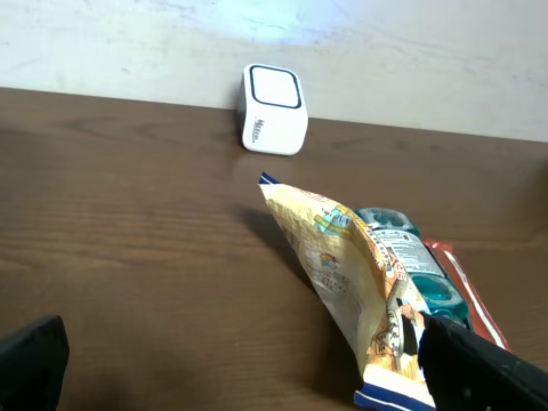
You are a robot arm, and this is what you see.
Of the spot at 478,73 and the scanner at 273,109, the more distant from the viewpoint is the spot at 478,73.
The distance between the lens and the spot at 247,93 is 50 cm.
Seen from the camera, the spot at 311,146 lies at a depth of 58 cm.
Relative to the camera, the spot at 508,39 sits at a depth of 72 cm.
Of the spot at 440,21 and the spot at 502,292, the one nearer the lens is the spot at 502,292.
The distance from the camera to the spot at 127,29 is 50 cm.
